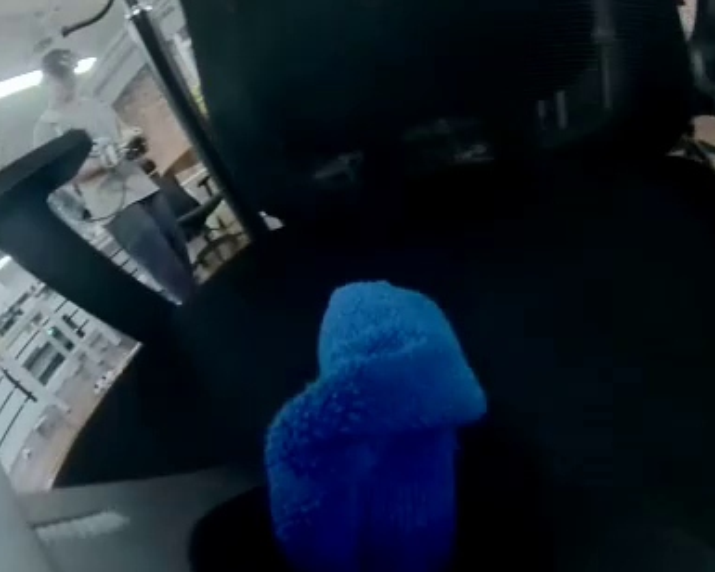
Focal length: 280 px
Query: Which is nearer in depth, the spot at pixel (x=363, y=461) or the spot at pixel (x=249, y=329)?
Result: spot at pixel (x=363, y=461)
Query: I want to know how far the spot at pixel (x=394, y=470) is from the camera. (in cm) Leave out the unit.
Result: 5.7
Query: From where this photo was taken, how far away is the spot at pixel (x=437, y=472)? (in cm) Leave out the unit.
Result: 5.9
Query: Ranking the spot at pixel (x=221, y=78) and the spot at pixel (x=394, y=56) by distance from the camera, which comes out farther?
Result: spot at pixel (x=221, y=78)
